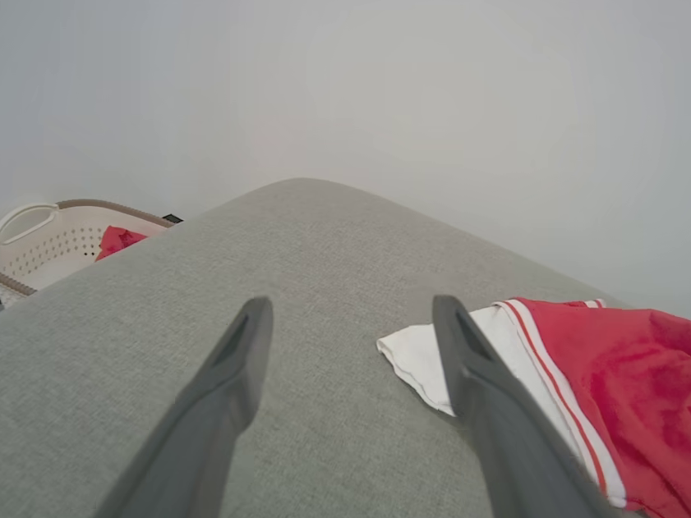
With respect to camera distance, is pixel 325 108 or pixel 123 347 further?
pixel 325 108

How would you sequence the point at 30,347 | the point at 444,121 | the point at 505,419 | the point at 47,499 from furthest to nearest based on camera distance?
the point at 444,121
the point at 30,347
the point at 47,499
the point at 505,419

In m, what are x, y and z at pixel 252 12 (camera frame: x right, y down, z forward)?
(-0.145, -0.382, 0.606)

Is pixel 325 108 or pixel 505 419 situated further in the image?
pixel 325 108

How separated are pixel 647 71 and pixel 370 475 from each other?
0.545 m

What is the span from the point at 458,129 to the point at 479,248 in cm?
23.3

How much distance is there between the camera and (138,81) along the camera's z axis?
2.300 feet

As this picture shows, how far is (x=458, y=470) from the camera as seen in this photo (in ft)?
0.719

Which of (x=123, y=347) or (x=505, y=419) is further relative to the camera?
(x=123, y=347)

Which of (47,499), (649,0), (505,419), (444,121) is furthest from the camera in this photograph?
(444,121)

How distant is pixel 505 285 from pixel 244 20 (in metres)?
0.563

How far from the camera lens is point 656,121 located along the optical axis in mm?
476

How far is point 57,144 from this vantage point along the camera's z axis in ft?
2.042

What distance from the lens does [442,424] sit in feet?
0.782

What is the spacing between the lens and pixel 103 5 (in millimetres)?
582

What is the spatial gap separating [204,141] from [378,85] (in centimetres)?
36.9

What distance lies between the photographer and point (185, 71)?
706 millimetres

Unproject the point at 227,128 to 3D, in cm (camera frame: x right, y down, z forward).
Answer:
(-21.8, -24.0, 73.4)

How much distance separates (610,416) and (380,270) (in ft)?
0.626

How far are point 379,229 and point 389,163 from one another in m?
0.259

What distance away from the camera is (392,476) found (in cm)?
21.2

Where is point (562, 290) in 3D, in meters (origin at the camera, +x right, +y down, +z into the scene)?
(0.209, 0.030, 0.384)

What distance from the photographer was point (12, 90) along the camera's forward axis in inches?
20.77
